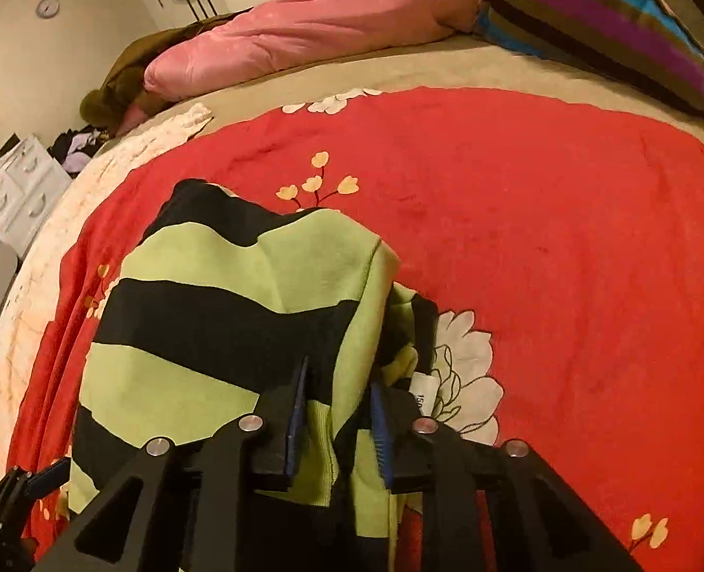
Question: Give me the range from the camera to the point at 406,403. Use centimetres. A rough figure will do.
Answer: 9 cm.

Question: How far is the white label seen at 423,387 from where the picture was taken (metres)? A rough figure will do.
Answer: 0.12 m.

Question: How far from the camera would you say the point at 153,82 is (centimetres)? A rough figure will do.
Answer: 61 cm.

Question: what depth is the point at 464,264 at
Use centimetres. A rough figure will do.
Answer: 16 cm.

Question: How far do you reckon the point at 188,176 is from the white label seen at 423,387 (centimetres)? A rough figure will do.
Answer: 33 cm.

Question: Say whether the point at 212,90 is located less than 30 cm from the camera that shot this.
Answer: No.

